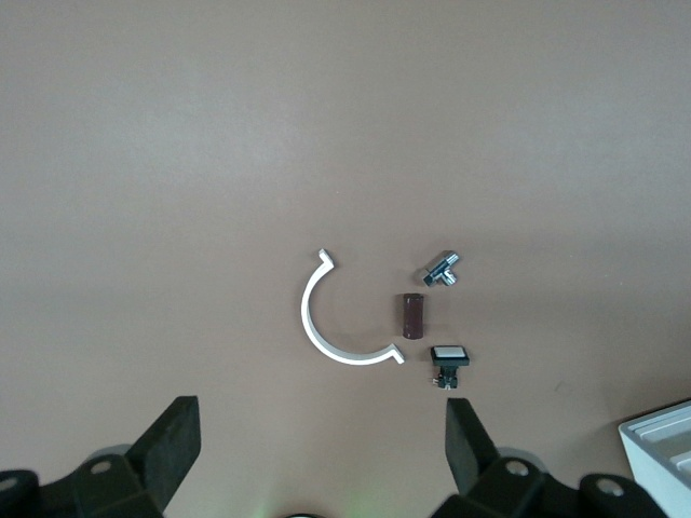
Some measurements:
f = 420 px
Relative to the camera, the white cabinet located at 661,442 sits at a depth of 607 millimetres.
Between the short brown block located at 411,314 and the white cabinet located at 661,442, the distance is 415 millimetres.
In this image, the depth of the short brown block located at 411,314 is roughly 590 millimetres.
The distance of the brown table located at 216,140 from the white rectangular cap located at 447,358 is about 442 millimetres.
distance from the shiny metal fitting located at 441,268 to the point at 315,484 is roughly 402 millimetres
